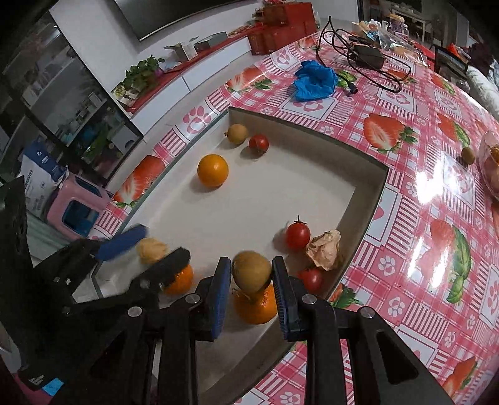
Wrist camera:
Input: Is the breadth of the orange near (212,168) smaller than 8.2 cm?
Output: yes
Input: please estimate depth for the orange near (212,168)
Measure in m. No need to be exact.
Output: 0.19 m
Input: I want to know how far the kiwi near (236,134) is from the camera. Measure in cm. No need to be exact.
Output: 22 cm
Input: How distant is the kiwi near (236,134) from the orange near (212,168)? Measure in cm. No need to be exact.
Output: 6 cm
